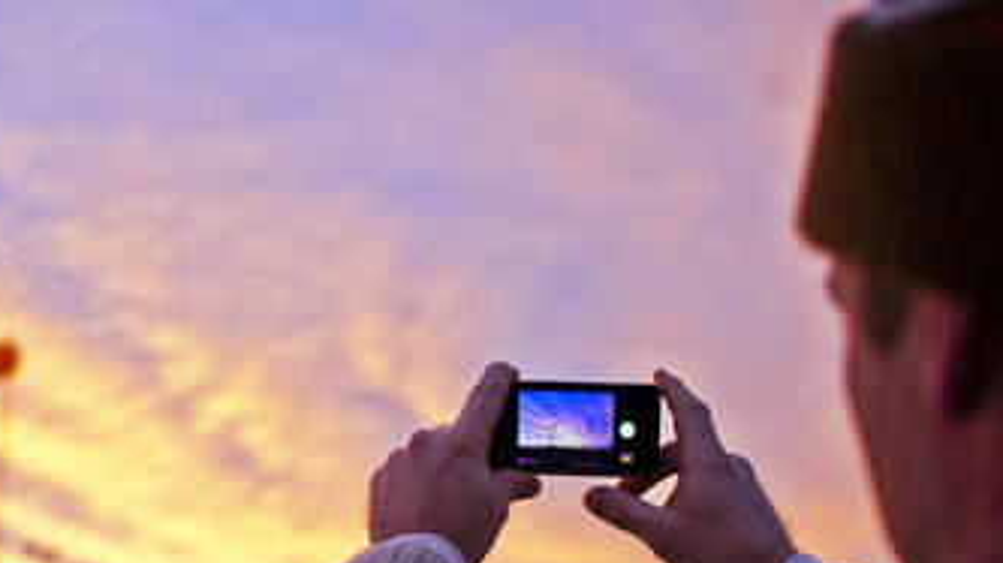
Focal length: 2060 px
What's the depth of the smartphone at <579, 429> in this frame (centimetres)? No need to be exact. Maybe 145cm.
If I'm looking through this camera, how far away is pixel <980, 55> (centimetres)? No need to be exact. 90cm or so.
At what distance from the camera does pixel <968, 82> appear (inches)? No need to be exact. It's 35in away.
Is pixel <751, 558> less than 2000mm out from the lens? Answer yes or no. yes
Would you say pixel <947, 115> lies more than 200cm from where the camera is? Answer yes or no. no
